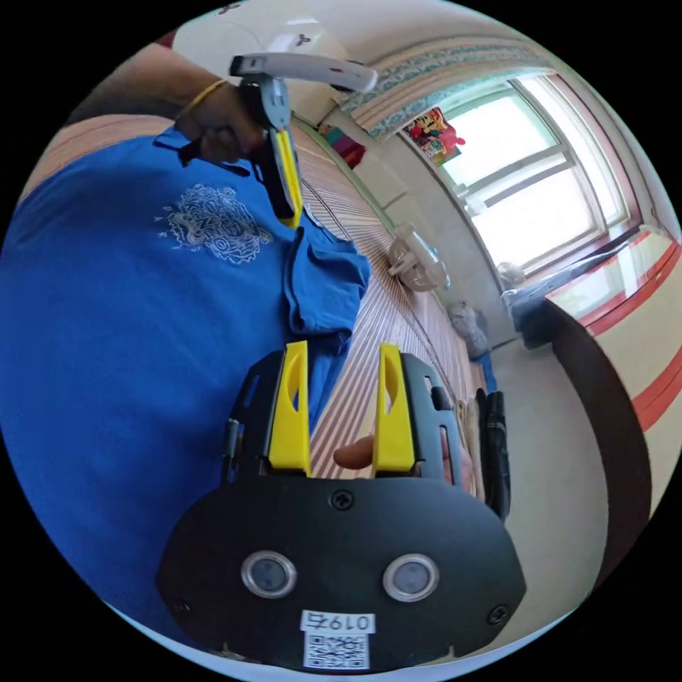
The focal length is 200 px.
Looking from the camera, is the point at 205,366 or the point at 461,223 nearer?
the point at 205,366

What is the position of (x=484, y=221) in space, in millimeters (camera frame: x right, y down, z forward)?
(1506, -1345, 1541)

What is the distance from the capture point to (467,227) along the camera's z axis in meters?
1.47

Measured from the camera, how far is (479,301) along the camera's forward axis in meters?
1.79

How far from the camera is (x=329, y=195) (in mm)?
667

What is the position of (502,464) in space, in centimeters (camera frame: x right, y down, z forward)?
(49.4, 36.3, 43.3)

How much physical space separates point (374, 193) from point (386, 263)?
131.1 centimetres

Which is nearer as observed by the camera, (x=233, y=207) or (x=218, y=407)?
(x=218, y=407)

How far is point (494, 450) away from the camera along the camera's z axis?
46.8 centimetres

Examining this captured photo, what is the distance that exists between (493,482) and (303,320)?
681 mm

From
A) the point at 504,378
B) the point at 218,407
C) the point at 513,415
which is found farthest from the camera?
the point at 504,378

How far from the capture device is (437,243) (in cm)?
164.6

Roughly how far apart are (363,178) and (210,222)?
198.4 centimetres

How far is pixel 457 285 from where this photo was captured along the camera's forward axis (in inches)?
70.43

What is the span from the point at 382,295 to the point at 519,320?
1.68 m

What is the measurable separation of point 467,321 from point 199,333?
1955 mm

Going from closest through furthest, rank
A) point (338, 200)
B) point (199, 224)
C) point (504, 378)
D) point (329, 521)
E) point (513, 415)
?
point (329, 521) → point (199, 224) → point (338, 200) → point (513, 415) → point (504, 378)

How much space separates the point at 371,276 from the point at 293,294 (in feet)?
1.26

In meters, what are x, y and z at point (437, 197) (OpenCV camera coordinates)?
(0.880, -1.400, 1.413)

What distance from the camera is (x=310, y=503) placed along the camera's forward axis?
44mm

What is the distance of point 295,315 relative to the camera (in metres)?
0.29

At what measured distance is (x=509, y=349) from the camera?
5.982 feet

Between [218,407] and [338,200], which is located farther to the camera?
[338,200]
